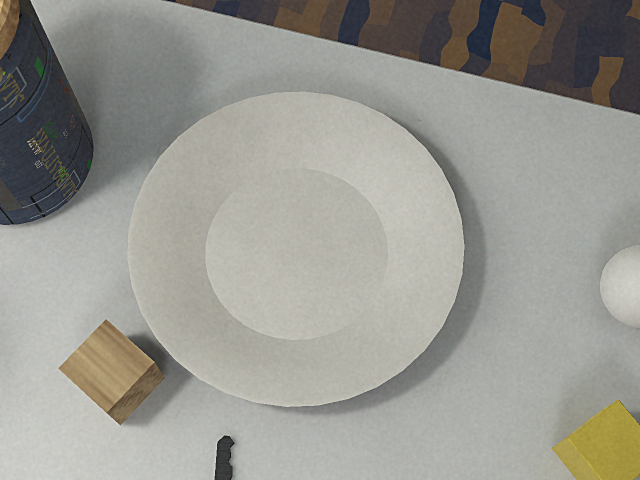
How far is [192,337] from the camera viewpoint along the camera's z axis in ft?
1.419

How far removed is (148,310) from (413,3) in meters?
1.067

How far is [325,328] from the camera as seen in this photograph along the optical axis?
0.446 m

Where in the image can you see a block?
(112, 371)

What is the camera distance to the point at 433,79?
50.1cm

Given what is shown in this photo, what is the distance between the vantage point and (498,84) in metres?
0.500

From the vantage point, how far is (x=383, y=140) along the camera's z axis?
1.537ft

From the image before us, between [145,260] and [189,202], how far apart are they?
0.039 meters

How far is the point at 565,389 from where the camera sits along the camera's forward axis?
0.441 meters

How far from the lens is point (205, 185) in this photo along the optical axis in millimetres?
466

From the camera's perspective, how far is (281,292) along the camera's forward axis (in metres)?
0.453

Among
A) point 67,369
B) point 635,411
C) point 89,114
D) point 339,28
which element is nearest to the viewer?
point 67,369

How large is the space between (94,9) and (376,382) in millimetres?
262

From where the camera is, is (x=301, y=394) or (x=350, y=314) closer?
(x=301, y=394)

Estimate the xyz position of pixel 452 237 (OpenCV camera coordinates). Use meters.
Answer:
(0.064, -0.001, 0.447)

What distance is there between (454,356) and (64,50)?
265 millimetres

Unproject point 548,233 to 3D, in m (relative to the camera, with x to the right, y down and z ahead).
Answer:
(0.116, -0.003, 0.470)

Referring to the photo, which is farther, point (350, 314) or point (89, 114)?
point (89, 114)
